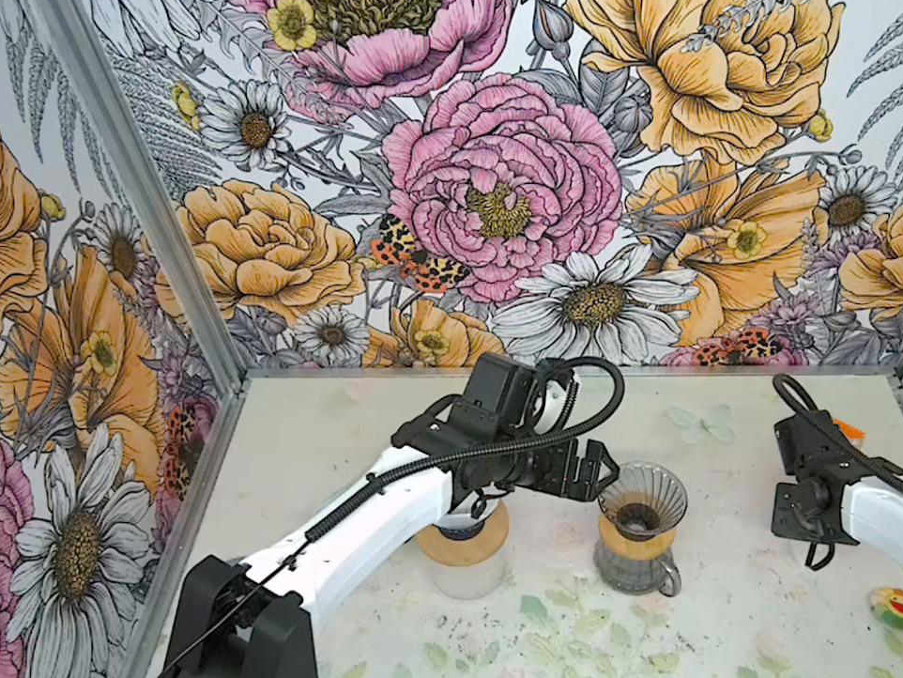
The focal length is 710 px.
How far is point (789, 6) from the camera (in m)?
0.845
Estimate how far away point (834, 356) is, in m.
1.274
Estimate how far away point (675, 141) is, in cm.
96.6
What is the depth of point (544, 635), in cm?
93.2
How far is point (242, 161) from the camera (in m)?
0.980
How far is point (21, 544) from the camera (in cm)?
76.8
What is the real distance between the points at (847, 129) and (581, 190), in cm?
36.3
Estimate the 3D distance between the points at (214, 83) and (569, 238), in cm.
50.9
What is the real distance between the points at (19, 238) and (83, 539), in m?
0.356
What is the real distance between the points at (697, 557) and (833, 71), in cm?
65.7
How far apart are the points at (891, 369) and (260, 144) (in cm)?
108.4
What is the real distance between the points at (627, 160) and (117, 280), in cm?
70.7
